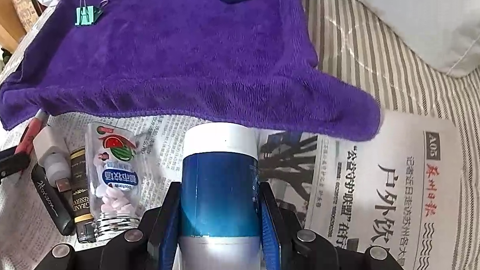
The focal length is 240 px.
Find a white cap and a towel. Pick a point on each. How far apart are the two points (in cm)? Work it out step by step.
White cap: pixel (220, 138), depth ≈ 10.0 cm
Towel: pixel (175, 47), depth ≈ 21.0 cm
Offset in the image plane ≈ 8.6 cm
Depth offset = 21.0 − 10.0 = 11.0 cm
Distance = √(offset in the image plane² + depth offset²) = √(8.6² + 11.0²) = 14.0 cm
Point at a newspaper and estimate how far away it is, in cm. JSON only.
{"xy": [394, 183], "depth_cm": 12.2}
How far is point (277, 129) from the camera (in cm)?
15.9
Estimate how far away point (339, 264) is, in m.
0.07
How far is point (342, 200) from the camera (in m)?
0.13
